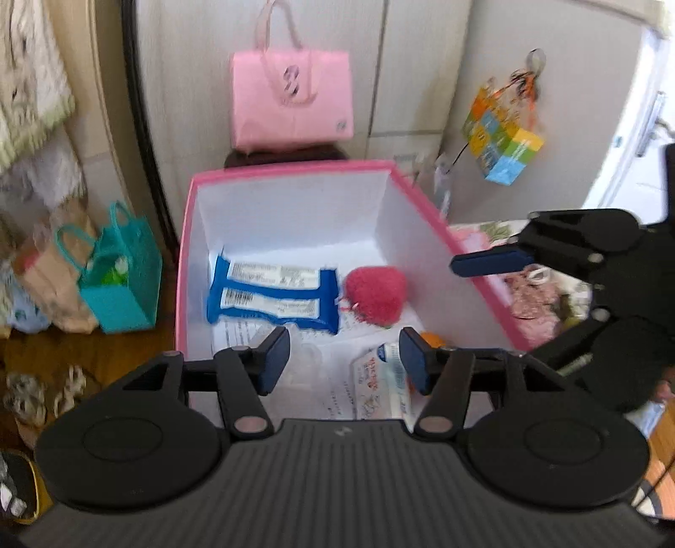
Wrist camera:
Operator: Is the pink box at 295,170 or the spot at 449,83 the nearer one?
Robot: The pink box at 295,170
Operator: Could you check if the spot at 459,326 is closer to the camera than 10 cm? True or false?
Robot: False
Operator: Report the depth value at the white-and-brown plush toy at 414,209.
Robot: Not in frame
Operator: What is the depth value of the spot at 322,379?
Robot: 25.0 cm
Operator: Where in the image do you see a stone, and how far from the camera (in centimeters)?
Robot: Not in view
